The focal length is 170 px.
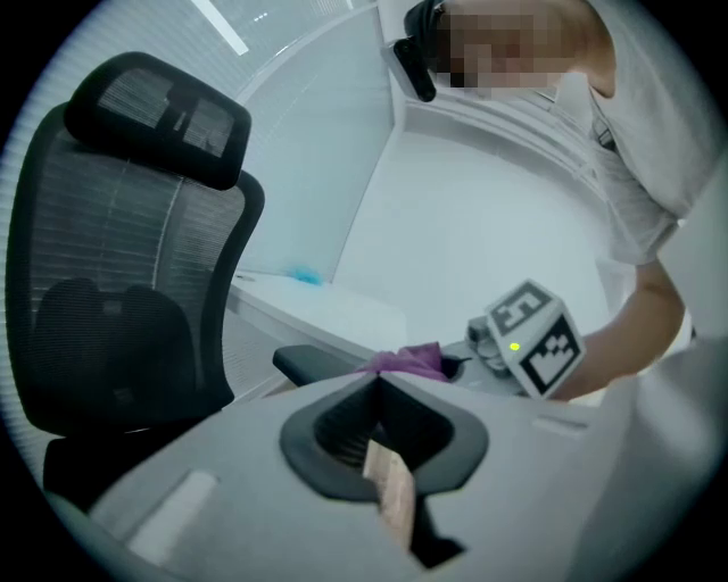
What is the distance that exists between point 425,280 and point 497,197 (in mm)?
1162

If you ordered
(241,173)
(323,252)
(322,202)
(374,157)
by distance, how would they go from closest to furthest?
(241,173)
(322,202)
(323,252)
(374,157)

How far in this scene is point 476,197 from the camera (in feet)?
4.461

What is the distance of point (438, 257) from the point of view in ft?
4.430

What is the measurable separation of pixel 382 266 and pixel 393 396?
132.2 cm

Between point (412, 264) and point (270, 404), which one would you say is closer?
point (270, 404)

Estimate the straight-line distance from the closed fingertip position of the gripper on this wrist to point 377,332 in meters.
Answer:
0.323

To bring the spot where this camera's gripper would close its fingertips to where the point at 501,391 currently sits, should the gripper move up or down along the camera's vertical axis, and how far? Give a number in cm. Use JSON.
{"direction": "down", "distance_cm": 3.1}

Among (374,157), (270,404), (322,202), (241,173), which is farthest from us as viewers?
(374,157)

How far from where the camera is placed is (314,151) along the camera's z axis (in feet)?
2.149

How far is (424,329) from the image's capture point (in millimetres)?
1314

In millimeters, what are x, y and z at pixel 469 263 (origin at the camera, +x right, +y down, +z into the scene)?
(860, -211, 1320)

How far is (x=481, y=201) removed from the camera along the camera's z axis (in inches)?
53.13

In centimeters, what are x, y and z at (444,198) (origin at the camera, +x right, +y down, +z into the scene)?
(70.2, -82.3, 139.1)

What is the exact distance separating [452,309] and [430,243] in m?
0.574

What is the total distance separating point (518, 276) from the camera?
1.258 meters

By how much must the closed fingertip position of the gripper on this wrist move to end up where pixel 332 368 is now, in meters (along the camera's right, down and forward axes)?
(-0.058, 0.064, 0.122)

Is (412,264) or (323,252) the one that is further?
(412,264)

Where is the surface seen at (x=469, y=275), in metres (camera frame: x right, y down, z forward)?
(0.851, -0.104, 1.312)

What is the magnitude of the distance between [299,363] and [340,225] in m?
1.118

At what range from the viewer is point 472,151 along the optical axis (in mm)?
1417

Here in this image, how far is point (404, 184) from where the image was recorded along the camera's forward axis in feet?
4.729

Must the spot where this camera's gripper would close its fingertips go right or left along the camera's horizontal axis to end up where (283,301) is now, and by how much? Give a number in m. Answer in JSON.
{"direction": "left", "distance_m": 0.216}

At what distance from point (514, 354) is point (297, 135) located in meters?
0.874

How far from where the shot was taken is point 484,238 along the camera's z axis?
1.321 m

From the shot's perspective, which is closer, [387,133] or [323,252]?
[323,252]

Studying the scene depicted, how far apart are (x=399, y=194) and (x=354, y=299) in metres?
1.129
